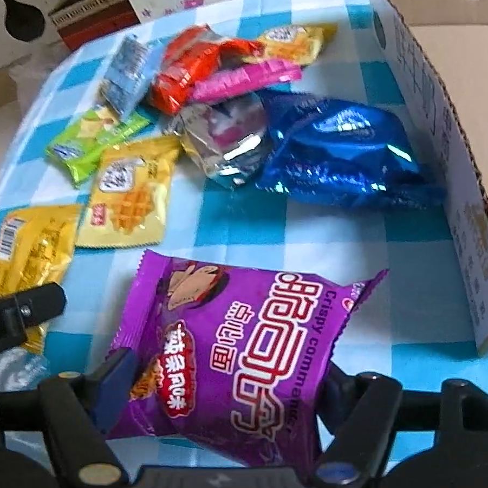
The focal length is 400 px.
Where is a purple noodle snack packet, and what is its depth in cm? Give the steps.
Location: (240, 346)
Edges: (218, 451), (256, 269)
Span in pixels = √((256 - 218)² + (451 - 269)²) = 186 px
Physical span ≈ 6.0 cm
Depth = focal length · physical span / span in pixels = 400 · 6.0 / 186 = 12.9 cm
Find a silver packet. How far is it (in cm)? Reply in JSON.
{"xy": [229, 140], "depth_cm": 23.6}
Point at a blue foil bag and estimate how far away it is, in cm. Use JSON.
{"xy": [342, 150], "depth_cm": 17.6}
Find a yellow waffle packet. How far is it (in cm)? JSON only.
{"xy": [128, 199], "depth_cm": 25.7}
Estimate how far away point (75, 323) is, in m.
0.238
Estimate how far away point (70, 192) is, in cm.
30.4
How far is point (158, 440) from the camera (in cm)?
18.3
